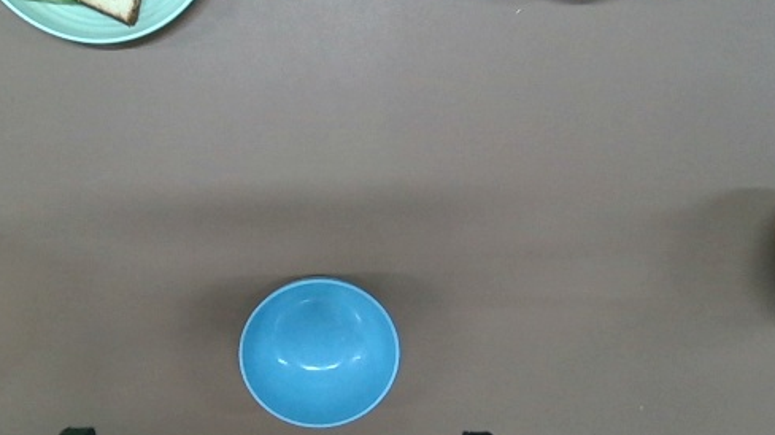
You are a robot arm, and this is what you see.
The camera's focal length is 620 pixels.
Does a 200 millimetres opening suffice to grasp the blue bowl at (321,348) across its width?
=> yep
